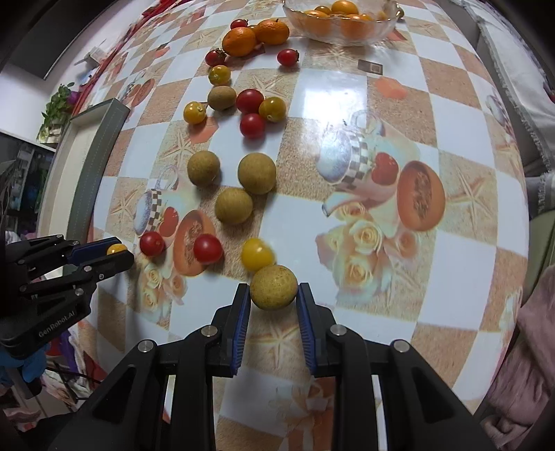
> i need the depth for pixel x=114, y=188
Reply in plain English.
I'd estimate 7.8 in.
> Is it the case that pixel x=254, y=57 lies farther from the camera than pixel x=343, y=190? (Y/N)
Y.
> Depth of pixel x=389, y=241 from the viewer? Reply in plain English.
Roughly 5.0 in from the viewpoint.
> How far into the scene is pixel x=358, y=172, counting from the camera? Reply in plain English.
Roughly 5.4 in.
> Find the distance between pixel x=430, y=333 and the camera. Reply in plain English.
Depth: 4.4 in.
